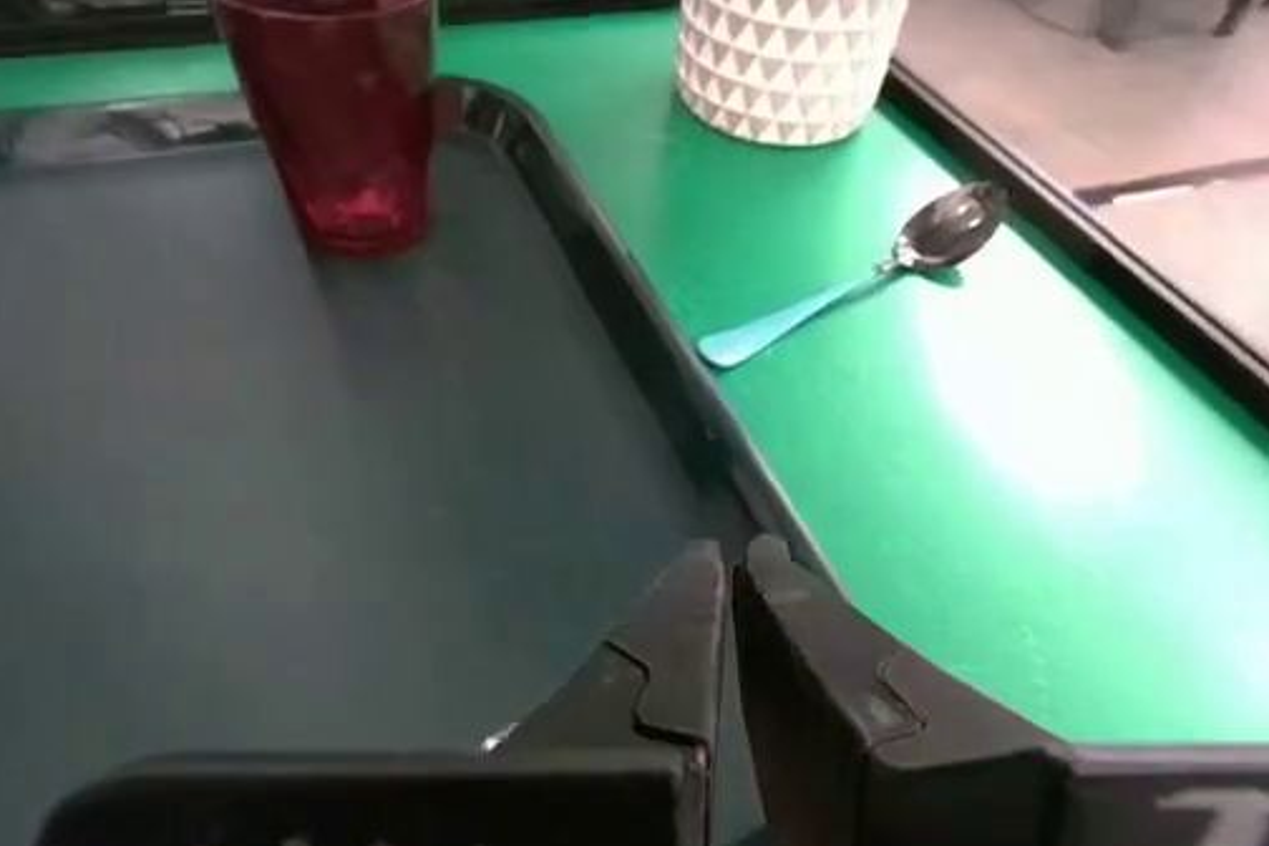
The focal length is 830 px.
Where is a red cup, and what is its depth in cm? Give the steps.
Position in the image: (331, 51)
Endpoints: (258, 125), (431, 125)
Apparent size = 431 - 258 = 173 px
Actual size: about 7.5 cm
Depth = focal length * actual size / apparent size = 830 * 7.5 / 173 = 36.0 cm
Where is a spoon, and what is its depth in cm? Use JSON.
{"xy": [947, 232], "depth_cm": 45.8}
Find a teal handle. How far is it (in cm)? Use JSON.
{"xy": [728, 348], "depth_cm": 38.8}
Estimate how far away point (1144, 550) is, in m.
0.339
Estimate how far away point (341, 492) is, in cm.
30.9
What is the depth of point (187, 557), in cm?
28.5
